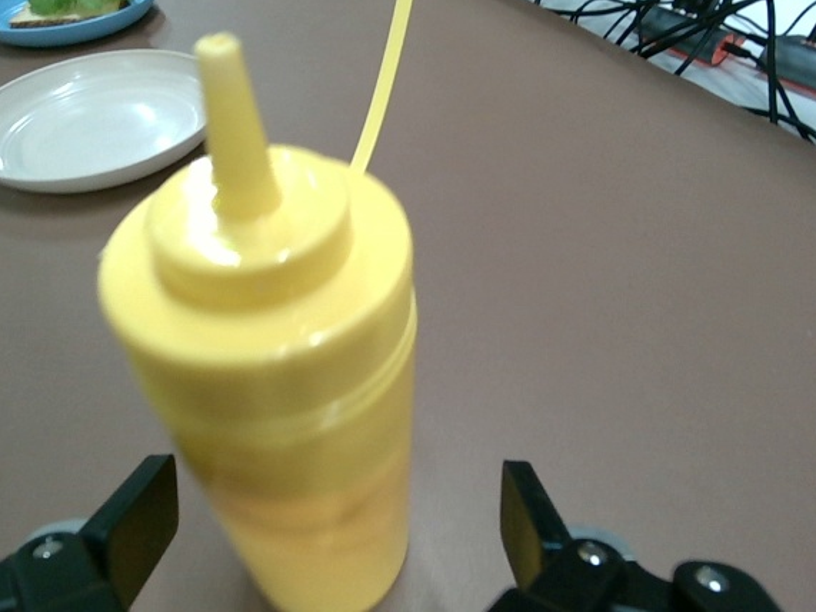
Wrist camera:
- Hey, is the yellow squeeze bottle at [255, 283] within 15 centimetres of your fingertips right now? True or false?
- True
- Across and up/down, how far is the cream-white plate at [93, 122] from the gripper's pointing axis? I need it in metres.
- The gripper should go 0.221 metres left and 0.147 metres up.
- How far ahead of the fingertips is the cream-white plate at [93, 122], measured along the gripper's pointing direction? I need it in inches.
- 12.0 inches along the approach axis.
